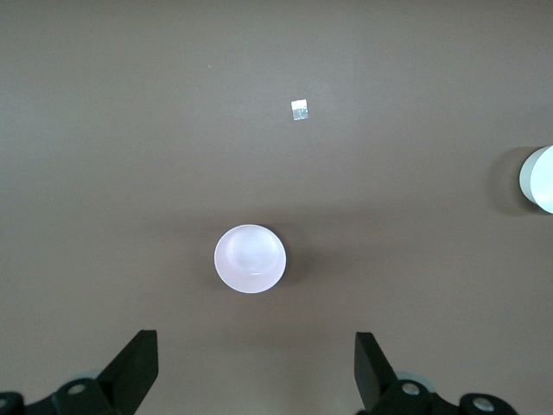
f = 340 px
The pink bowl is approximately 12.4 centimeters in width.
From where the picture was taken, the small pale tag is about 55.2 centimeters away.
The pink bowl is at a depth of 60.2 centimeters.
